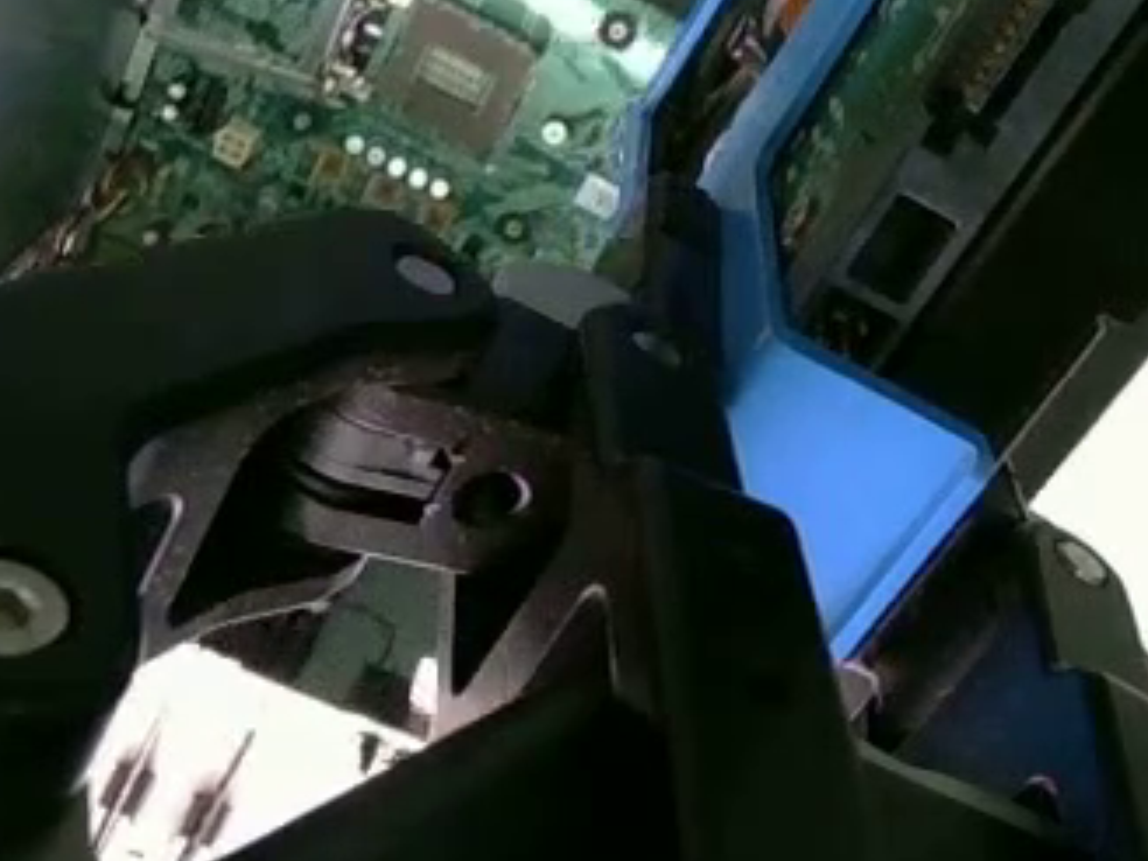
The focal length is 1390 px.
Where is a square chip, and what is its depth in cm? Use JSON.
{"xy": [460, 75], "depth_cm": 43.1}
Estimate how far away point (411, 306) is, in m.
0.104
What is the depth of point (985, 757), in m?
0.114
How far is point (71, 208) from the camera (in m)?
0.452
